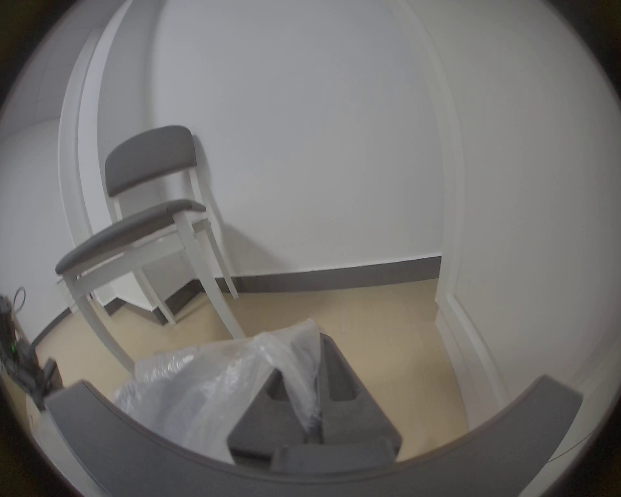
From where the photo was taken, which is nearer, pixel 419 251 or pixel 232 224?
pixel 419 251

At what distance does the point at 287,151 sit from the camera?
481 mm

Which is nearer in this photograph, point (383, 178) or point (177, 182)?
point (383, 178)

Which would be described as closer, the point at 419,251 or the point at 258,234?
the point at 419,251

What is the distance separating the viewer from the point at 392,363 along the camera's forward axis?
1.050 feet

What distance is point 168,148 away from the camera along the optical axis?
43.6 cm

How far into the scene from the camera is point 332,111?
40.9 cm

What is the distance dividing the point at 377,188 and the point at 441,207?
22.5 centimetres

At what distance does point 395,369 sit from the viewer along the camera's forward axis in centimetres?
30.2

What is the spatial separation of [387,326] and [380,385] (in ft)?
0.57

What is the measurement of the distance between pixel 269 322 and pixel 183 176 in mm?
693

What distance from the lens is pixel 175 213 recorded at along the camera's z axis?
24.4 cm

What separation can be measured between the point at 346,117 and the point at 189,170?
58.2 centimetres

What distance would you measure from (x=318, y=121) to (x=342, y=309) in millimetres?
597

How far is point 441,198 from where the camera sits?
437 mm

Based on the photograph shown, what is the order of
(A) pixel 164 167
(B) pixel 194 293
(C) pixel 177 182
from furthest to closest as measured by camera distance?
(B) pixel 194 293, (C) pixel 177 182, (A) pixel 164 167

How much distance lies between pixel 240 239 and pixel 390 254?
56.9 cm

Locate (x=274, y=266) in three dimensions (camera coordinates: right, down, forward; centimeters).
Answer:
(-14.4, 7.3, 65.9)

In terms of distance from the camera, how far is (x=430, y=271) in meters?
0.53

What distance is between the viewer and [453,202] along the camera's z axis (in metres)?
0.23

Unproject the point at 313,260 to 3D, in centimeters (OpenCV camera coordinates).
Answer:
(1.2, 4.5, 61.3)

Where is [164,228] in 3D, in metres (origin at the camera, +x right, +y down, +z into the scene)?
(-0.279, -0.038, 0.255)

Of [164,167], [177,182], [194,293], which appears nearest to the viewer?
[164,167]
